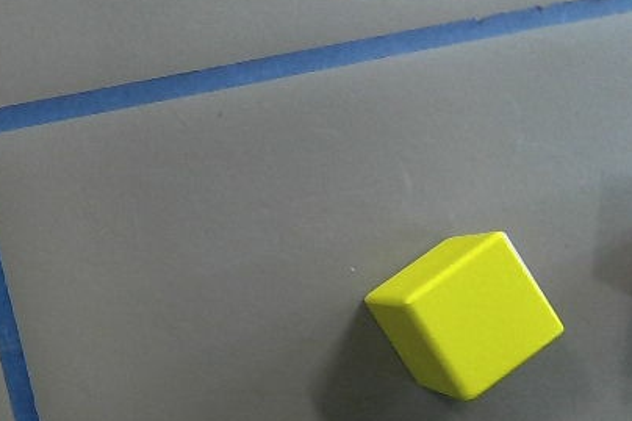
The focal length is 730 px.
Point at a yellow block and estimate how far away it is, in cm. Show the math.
Location: (466, 316)
Edge pixels: (401, 358), (529, 273)
Size in pixels = sqrt((529 - 401)**2 + (358 - 273)**2) = 154 px
Physical size ~ 6.3 cm
Depth = focal length * physical size / size in pixels = 730 * 6.3 / 154 = 29.9 cm
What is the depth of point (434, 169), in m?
0.327
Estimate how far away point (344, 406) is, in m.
0.325
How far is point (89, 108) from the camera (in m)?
0.304
